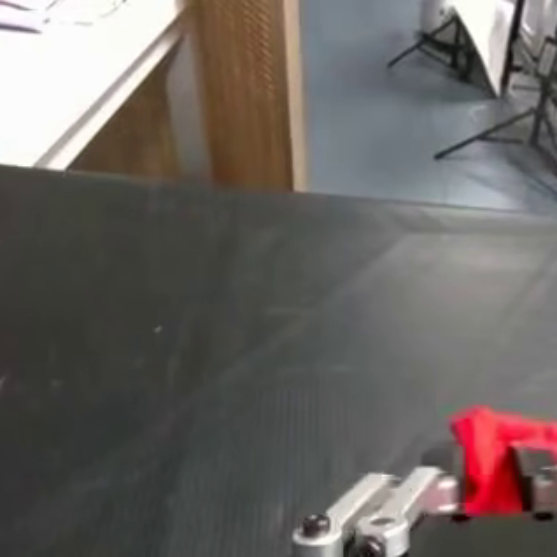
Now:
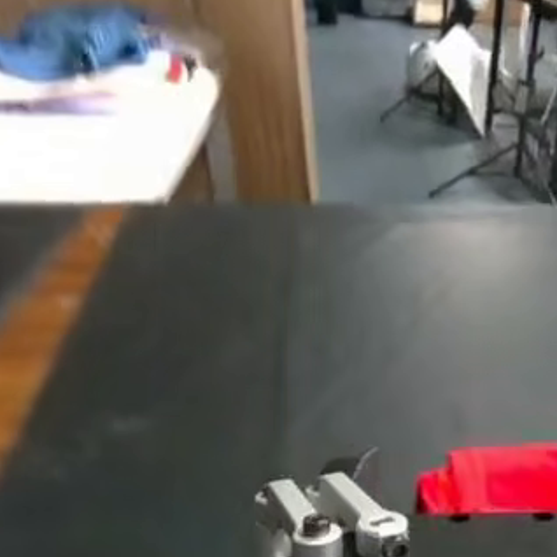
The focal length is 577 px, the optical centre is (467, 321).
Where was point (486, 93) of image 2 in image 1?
[505, 49]
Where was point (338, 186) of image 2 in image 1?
[336, 138]
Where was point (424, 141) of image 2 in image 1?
[433, 95]
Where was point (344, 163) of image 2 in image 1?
[344, 113]
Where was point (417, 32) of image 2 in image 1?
out of view
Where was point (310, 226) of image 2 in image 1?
[259, 239]
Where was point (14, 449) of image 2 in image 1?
out of view
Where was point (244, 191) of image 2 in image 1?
[213, 144]
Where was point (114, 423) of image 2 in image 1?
out of view
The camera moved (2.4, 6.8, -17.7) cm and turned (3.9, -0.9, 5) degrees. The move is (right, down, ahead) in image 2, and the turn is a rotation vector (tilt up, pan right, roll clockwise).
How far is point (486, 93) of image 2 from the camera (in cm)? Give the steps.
Same point in image 1: (505, 49)
Lens distortion: small
Corrected for the turn = (505, 49) rotated by (-3.9, 0.9, -5) degrees = (491, 93)
Shift in x = 491 − 486 = 5 px, too small to triangulate
Depth by eye ≈ 321.4 cm
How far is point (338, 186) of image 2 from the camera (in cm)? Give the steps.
Same point in image 1: (336, 138)
Lens distortion: small
Corrected for the turn = (336, 138) rotated by (-3.9, 0.9, -5) degrees = (334, 192)
Shift in y = 192 − 186 = 6 px, too small to triangulate
Depth by eye ≈ 246.4 cm
